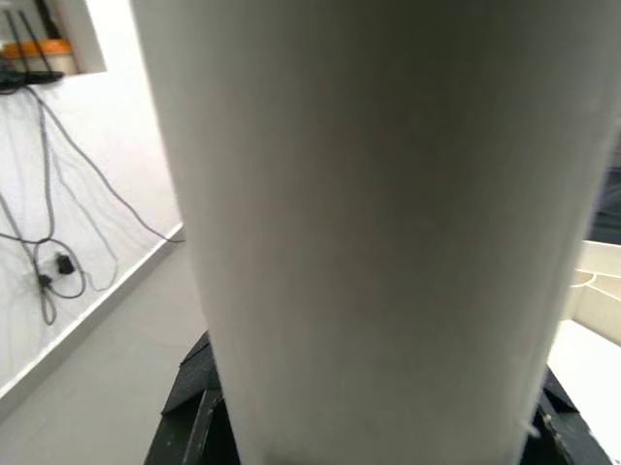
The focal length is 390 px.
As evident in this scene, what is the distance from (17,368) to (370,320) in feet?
4.23

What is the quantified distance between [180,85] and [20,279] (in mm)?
1211

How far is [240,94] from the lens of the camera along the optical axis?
0.143 ft

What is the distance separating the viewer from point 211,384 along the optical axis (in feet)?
0.22

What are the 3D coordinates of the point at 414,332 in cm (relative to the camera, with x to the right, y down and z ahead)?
(1.3, 1.4, 5.2)

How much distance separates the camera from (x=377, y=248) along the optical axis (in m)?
0.05

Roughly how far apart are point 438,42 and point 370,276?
27 mm

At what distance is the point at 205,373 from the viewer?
0.234 feet

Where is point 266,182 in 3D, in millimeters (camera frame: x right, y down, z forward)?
(-5, -5, 46)

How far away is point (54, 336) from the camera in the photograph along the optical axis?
1.12 m

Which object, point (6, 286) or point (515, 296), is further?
point (6, 286)

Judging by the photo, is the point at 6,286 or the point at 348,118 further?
the point at 6,286

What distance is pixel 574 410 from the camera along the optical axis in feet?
0.21

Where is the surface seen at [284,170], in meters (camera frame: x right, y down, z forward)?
(-0.003, -0.006, 0.045)

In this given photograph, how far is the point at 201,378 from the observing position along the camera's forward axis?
70mm

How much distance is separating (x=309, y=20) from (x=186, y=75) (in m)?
0.01

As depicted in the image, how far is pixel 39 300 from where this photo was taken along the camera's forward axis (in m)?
1.06

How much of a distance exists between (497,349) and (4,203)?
3.860ft

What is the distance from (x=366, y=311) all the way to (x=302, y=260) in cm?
1.1

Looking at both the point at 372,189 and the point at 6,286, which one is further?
the point at 6,286

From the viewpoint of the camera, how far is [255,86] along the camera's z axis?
43mm
